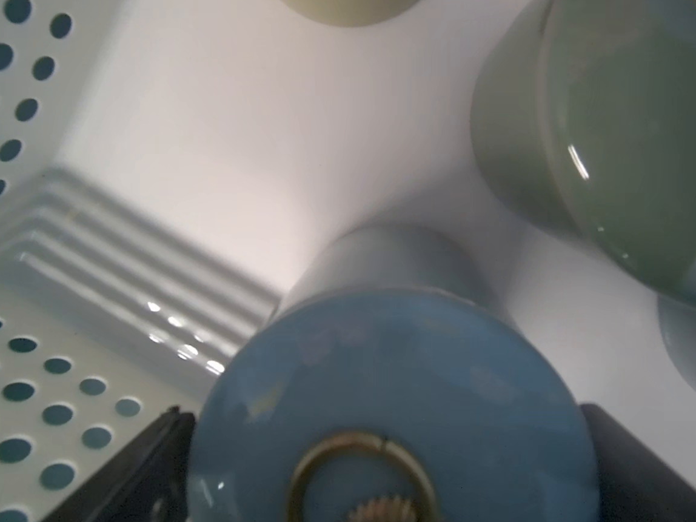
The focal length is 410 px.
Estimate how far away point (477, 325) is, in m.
0.07
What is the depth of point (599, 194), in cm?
7.3
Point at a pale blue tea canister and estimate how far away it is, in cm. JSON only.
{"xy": [394, 455], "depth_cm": 6.5}
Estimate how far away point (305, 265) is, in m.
0.16
